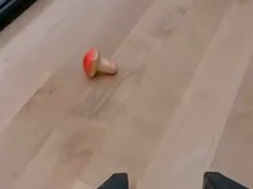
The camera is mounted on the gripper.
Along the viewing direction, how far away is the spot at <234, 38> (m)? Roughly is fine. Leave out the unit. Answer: 0.41
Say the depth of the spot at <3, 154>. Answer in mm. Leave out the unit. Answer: 316
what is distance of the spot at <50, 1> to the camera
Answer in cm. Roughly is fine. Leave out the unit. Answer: 52
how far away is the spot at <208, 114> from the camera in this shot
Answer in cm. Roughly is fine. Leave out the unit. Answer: 33
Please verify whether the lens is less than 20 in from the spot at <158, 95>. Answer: Yes.
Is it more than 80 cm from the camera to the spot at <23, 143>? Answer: No.
